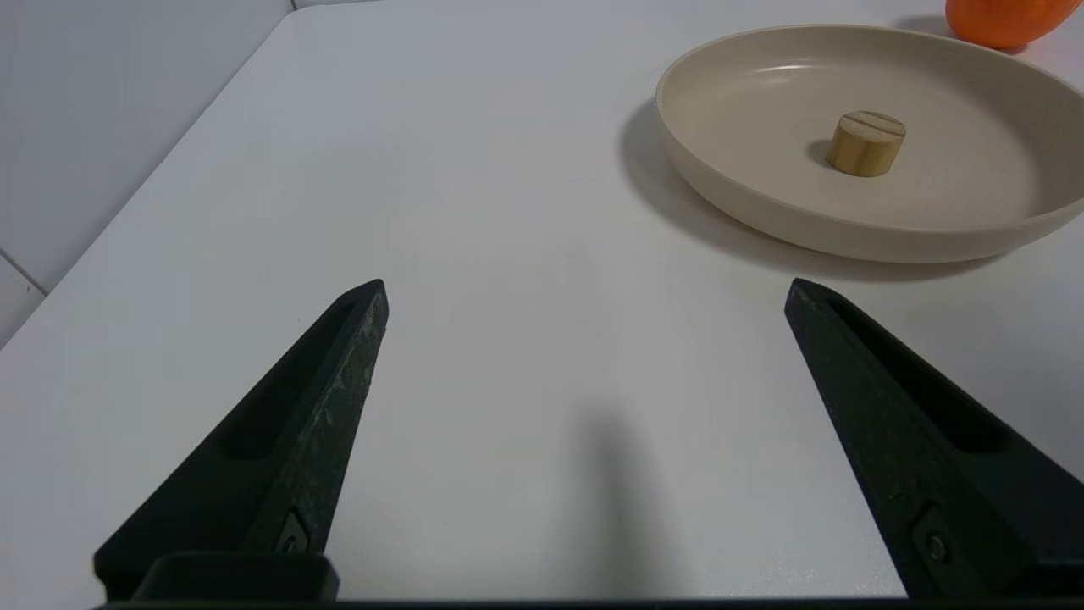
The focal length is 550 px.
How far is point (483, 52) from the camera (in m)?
0.43
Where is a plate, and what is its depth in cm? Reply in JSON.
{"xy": [980, 189], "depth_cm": 26.6}
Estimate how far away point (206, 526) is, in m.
0.06
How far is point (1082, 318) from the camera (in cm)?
21.5
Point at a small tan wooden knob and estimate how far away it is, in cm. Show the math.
Location: (867, 138)
Edges: (855, 176), (876, 113)
Size in the image = sqrt((876 - 855)**2 + (176 - 113)**2) = 66 px
Physical size ~ 3.4 cm
Distance from the camera = focal length * physical size / size in the image = 550 * 3.4 / 66 = 28.3 cm
